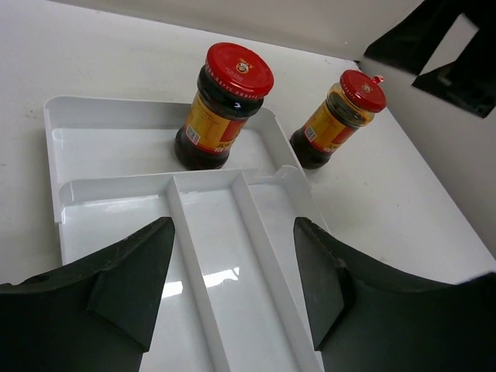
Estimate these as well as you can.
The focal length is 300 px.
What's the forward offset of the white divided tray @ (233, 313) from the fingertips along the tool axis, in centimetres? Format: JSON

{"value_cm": 1.0}

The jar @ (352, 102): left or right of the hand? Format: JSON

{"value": "right"}

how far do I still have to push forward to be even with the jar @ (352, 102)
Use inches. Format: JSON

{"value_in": 8.7}

